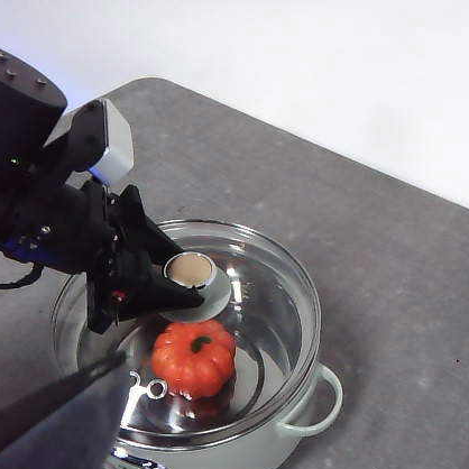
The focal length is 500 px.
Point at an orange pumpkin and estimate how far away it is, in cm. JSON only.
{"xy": [193, 357], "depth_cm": 47.2}
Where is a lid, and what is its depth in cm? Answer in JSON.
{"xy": [266, 292], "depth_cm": 54.1}
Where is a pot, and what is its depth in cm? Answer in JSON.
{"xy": [221, 461], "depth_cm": 41.4}
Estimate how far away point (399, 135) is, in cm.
81.0
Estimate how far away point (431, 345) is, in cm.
63.6
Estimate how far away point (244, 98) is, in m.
0.942
